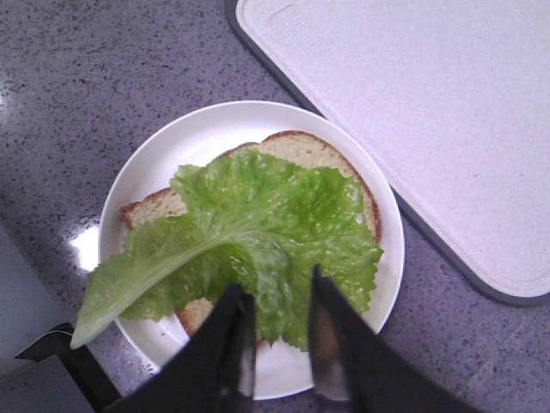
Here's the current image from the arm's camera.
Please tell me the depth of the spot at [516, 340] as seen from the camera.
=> 26.4cm
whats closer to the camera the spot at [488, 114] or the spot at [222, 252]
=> the spot at [222, 252]
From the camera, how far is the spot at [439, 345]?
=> 26.1cm
